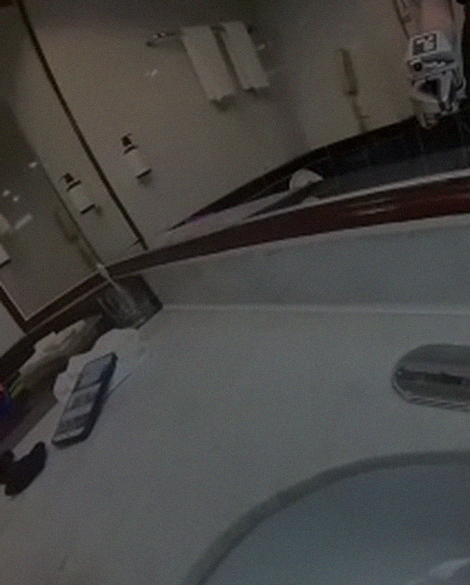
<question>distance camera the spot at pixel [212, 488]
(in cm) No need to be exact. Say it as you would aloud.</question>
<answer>twenty-seven centimetres</answer>
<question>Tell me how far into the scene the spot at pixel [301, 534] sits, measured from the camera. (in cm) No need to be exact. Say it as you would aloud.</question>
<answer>twenty centimetres</answer>
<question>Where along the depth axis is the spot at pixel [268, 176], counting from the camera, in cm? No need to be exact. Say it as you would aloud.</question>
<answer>one hundred sixty-eight centimetres</answer>
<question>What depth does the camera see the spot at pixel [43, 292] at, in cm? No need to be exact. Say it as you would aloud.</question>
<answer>one hundred seventy-three centimetres</answer>
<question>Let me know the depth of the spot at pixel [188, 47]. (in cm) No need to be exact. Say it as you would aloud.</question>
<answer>one hundred thirty-three centimetres</answer>
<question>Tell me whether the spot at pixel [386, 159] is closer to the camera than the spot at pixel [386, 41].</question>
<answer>no</answer>
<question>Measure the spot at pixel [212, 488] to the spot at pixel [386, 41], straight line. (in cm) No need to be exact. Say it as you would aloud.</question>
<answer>one hundred eighty centimetres</answer>
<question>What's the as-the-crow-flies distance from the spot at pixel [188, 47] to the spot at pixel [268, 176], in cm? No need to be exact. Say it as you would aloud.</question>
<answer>sixty-nine centimetres</answer>
